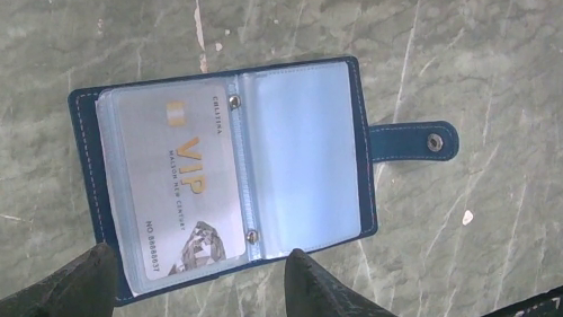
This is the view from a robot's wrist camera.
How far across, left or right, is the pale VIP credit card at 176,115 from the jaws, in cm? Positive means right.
-1.5
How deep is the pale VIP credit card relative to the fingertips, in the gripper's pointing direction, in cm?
9.3
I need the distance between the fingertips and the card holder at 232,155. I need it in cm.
10.0
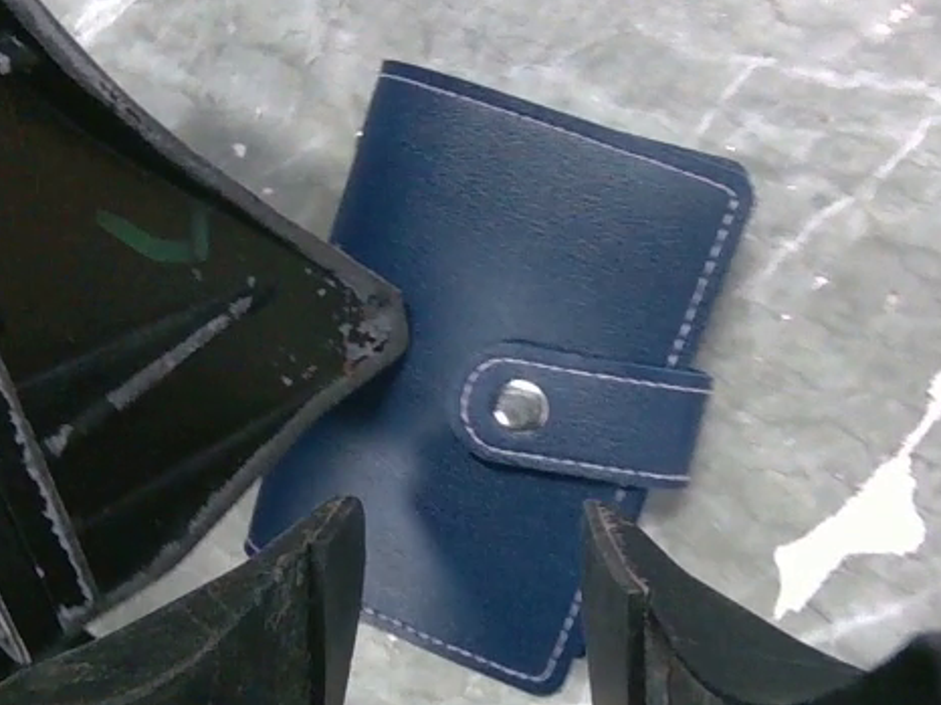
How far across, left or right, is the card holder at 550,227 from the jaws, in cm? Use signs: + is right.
1.4
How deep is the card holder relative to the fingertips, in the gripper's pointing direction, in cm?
4.7
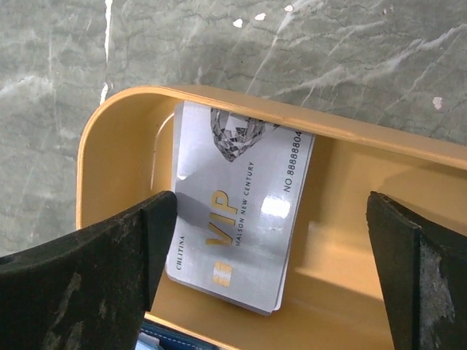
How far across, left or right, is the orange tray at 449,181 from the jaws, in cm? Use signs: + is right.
7.6
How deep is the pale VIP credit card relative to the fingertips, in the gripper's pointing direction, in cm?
0.7
